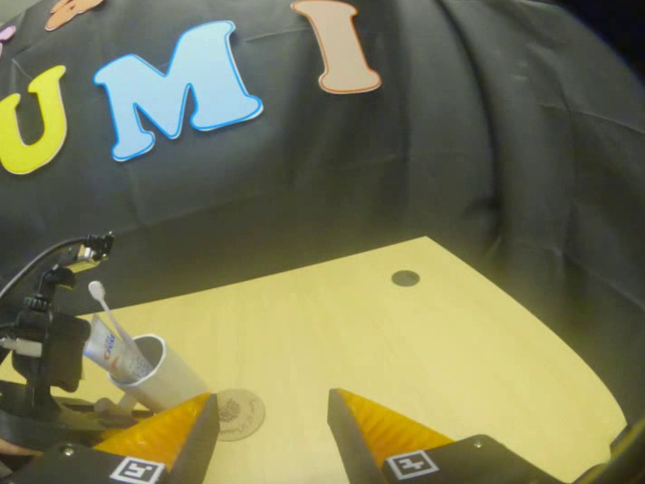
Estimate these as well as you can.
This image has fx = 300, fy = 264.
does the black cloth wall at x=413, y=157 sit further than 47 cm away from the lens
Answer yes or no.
Yes.
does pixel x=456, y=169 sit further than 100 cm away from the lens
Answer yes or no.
No.
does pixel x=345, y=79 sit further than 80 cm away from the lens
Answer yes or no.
No.
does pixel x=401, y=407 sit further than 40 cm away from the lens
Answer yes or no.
No.
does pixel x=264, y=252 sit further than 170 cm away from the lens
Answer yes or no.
No.
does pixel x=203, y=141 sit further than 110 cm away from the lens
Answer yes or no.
No.
